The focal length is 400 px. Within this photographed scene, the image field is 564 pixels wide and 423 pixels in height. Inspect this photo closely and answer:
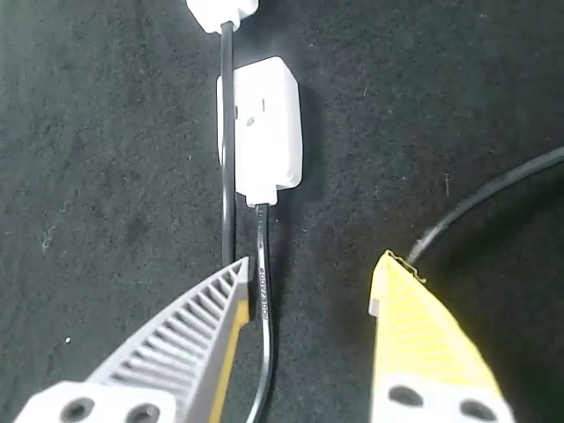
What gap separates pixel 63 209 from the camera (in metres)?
0.21

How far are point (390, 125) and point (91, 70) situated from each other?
0.551 ft

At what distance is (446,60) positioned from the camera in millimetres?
150

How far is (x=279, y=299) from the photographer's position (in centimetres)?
15.5

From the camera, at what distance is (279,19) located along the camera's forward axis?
181 mm

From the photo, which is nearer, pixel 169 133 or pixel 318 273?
pixel 318 273

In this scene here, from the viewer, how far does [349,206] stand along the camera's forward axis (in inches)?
6.00

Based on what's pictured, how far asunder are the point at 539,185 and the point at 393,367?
8.7 centimetres

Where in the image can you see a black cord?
(263, 292)

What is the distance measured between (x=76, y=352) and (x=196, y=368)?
0.435 ft

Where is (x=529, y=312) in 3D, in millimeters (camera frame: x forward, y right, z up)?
(125, 80, -33)

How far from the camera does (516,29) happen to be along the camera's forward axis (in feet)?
0.47

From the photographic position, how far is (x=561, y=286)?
0.12 m

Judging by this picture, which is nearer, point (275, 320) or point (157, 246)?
point (275, 320)

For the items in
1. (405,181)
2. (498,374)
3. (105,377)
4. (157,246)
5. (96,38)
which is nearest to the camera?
(105,377)

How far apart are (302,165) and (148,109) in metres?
0.09

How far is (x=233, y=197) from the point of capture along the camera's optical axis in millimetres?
153

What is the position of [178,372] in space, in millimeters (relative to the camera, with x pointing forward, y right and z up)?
(82, -19, -34)
